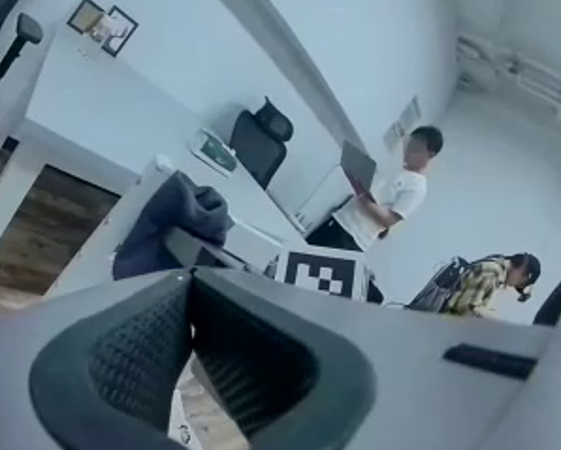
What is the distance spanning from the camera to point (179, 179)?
26.3 centimetres

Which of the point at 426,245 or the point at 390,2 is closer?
the point at 390,2

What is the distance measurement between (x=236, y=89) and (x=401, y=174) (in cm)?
119.9

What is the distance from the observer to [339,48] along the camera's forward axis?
5.366 feet

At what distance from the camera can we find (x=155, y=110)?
846 millimetres

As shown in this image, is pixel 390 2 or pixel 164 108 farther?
pixel 390 2

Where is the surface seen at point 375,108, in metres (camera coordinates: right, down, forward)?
(0.849, -0.937, 2.340)

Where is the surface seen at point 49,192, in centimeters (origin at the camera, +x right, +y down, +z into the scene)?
(-110.3, -9.5, 109.2)

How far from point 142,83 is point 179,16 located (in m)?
0.424

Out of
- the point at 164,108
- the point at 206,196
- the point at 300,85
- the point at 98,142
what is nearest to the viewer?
the point at 206,196

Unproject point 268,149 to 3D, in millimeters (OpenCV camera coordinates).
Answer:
(-65, -467, 1773)

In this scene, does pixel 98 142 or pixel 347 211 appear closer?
pixel 98 142

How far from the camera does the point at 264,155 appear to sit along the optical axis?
1762 millimetres

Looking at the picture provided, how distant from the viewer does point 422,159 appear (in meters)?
1.819

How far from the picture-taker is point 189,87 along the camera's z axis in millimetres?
1357

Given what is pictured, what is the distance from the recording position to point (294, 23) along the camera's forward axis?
131.1 centimetres

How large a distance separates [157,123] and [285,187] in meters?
1.855

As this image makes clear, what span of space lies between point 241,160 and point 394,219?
101.6 centimetres

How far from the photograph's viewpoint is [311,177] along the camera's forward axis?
2.723 m

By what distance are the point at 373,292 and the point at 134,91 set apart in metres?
2.732

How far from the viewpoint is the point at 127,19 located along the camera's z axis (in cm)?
91.0

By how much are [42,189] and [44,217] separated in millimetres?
186

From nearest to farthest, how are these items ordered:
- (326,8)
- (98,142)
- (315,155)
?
1. (98,142)
2. (326,8)
3. (315,155)
